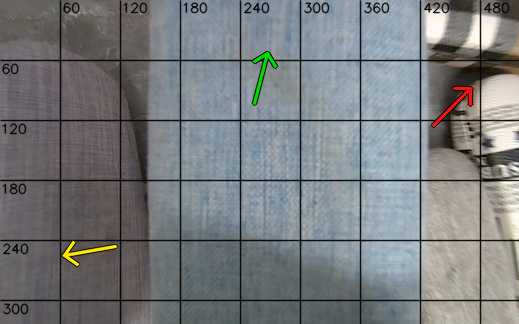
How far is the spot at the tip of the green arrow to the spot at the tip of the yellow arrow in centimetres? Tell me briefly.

I get 10.9 cm.

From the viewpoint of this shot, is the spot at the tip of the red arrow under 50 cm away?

yes

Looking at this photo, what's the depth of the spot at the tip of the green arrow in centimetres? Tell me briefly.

It's 6.3 cm away.

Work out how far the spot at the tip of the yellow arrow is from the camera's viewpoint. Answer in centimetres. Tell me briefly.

It's 12.1 cm away.

